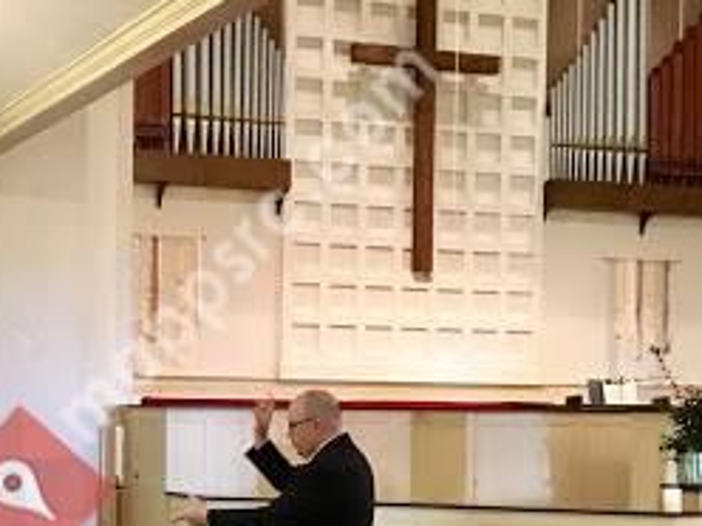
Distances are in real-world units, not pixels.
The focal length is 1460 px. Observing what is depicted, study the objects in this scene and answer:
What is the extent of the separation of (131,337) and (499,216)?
3305 mm

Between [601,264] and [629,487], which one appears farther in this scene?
[601,264]

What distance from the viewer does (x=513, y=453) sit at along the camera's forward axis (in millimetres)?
7637

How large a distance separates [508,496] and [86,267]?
2847mm

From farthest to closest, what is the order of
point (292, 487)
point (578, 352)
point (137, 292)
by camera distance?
1. point (578, 352)
2. point (137, 292)
3. point (292, 487)

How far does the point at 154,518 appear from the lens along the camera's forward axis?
8100 millimetres

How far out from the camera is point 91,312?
8.61 m

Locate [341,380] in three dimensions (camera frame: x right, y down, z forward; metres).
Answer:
(-0.07, 0.84, 10.43)

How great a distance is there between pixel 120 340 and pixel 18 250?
2.77 ft

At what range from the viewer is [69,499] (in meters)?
8.32

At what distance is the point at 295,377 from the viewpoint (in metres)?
10.2

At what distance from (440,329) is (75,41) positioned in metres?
6.05

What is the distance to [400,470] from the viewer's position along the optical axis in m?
7.72

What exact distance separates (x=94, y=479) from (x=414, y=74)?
410 centimetres

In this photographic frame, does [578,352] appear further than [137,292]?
Yes

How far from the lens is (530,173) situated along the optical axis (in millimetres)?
11264

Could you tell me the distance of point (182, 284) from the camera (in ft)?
32.3

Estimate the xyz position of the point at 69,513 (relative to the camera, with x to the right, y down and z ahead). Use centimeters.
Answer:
(-163, 146, 832)

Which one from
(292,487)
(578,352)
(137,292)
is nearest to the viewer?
(292,487)

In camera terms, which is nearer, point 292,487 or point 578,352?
point 292,487

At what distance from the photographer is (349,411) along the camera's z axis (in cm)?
769

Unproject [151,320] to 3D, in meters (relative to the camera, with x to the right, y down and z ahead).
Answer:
(-1.34, 0.39, 9.73)

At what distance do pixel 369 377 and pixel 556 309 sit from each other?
182 centimetres
